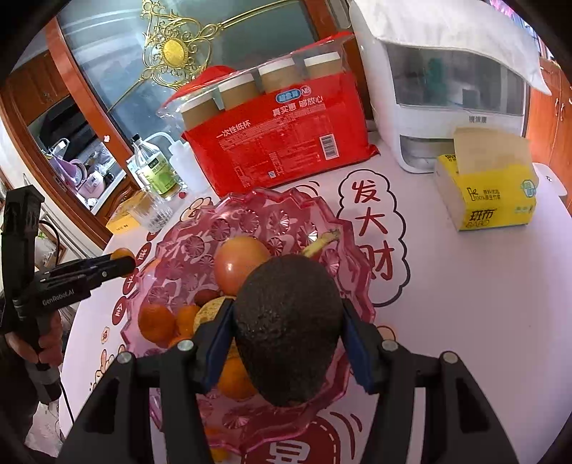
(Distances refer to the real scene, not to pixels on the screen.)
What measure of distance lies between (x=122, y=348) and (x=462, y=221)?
20.83 inches

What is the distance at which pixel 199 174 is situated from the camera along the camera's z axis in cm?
43.7

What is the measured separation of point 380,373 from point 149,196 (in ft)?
1.746

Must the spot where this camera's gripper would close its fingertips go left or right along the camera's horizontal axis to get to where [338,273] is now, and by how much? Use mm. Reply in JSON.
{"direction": "right", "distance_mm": 42}

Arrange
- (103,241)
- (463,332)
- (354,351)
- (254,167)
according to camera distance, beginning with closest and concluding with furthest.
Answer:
(354,351) < (463,332) < (254,167) < (103,241)

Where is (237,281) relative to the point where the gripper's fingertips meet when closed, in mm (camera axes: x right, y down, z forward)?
(-47, -2, 73)

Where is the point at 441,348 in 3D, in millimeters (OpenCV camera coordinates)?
(142, 95, 146)

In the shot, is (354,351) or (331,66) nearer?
(354,351)

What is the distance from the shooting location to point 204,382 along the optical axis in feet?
0.201

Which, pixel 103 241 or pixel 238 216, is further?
pixel 103 241

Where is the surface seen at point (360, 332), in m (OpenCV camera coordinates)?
(0.032, 0.037, 0.085)

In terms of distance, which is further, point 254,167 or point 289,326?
point 254,167

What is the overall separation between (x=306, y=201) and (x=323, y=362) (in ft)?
0.522

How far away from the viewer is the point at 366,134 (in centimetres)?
30.9

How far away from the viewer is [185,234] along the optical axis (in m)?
0.274

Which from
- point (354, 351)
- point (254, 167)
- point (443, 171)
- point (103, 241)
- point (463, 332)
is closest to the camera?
point (354, 351)

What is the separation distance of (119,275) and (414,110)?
1.222ft

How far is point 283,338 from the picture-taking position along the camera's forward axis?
9.0 cm

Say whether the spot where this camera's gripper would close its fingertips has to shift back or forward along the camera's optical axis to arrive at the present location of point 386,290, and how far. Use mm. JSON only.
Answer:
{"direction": "forward", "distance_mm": 73}

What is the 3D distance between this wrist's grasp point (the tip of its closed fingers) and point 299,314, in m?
0.036

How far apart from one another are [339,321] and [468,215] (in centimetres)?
20.0

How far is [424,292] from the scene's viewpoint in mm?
185

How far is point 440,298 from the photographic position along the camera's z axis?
6.82 inches

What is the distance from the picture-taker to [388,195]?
274mm

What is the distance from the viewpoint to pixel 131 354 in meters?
0.063

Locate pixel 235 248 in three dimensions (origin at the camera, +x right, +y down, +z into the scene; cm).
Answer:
(-4.9, 0.2, 20.8)

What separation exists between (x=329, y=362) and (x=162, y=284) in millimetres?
240
